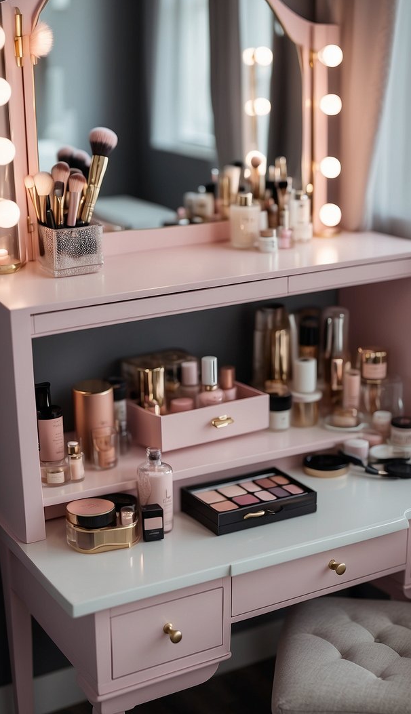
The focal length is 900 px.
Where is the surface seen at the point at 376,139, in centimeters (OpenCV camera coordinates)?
(40, -51, 210)

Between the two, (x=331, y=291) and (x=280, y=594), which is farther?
(x=331, y=291)

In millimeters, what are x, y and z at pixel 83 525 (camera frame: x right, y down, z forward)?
(-224, 307, 1660)

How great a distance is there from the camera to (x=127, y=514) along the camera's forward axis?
1.68m

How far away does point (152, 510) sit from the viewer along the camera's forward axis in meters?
1.69

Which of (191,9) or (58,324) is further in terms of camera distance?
(191,9)

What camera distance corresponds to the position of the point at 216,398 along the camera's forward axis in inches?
76.1

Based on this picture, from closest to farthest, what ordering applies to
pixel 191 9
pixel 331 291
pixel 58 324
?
pixel 58 324
pixel 191 9
pixel 331 291

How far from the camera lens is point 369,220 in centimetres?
220

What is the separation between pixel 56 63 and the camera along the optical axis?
1800 millimetres

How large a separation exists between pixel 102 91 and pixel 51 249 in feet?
1.25

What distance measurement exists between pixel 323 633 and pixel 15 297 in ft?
2.99

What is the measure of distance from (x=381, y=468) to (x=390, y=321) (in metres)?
0.38

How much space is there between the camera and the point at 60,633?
5.63 ft

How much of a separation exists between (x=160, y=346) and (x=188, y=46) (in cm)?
69

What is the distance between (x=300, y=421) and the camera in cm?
209

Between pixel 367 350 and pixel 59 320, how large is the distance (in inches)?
31.9

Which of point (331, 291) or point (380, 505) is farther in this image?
point (331, 291)

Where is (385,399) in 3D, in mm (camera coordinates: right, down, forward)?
(427, 101, 2130)

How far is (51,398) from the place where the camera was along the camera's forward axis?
78.9 inches

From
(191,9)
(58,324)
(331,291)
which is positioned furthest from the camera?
(331,291)

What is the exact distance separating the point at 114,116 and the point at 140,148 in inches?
3.6

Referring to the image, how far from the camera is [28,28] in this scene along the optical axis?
5.80 feet
